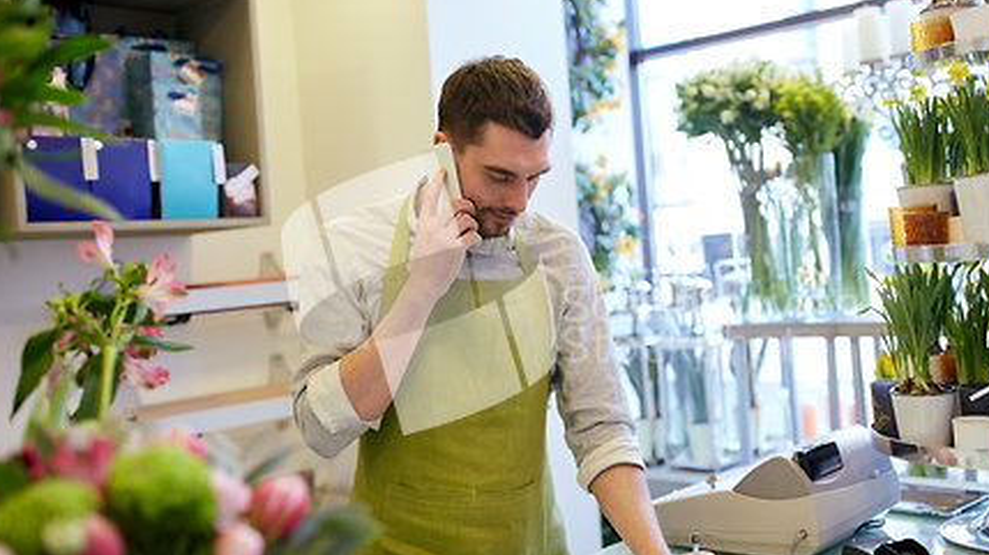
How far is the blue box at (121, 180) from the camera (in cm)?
230.3
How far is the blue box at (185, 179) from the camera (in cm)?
241.2
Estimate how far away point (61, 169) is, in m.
2.176
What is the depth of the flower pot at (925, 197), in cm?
165.4
